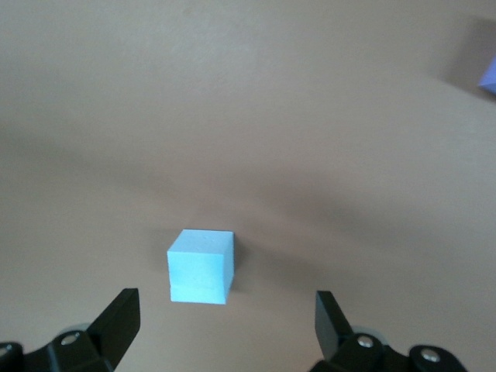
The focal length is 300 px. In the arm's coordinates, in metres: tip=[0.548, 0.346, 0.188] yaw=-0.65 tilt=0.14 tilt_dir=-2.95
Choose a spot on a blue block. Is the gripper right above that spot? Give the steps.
Blue block: pixel (200, 256)
Going straight down, the gripper lands at: (254, 203)
Error right in the image: about -0.049 m
Error up in the image: about -0.036 m
Image right, in the arm's axes = (cos(yaw), sin(yaw)) = (cos(-0.65), sin(-0.65)) = (0.796, -0.605)
Image up, in the arm's axes = (-sin(yaw), cos(yaw)) = (0.605, 0.796)
Move = error right * image right + error up * image up = -0.049 * (0.796, -0.605) + (-0.036) * (0.605, 0.796) = (-0.061, 0.001) m
Target = tip + move = (0.548, 0.346) + (-0.061, 0.001) = (0.487, 0.347) m
Distance to move = sqrt((-0.061)^2 + 0.001^2) = 0.061 m
Lined up (within 0.02 m)? 0.061 >= 0.02, so no
